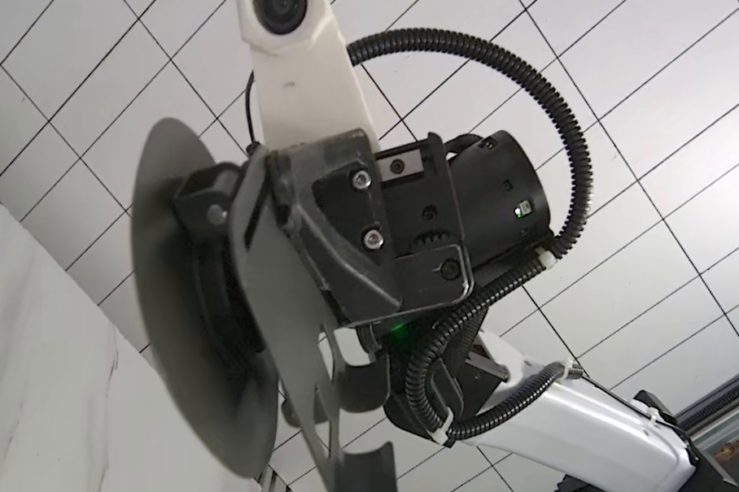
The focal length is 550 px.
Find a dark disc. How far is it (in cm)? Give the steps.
Location: (225, 399)
Edges: (148, 136), (247, 476)
Apparent span = sqrt((247 - 148)**2 + (476 - 136)**2) = 354 px
Physical span ~ 7.7 cm
Distance from the camera = focal length * physical span / apparent span = 550 * 7.7 / 354 = 12.0 cm
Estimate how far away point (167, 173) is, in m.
0.128
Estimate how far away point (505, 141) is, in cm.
27.2
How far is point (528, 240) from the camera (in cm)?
27.4
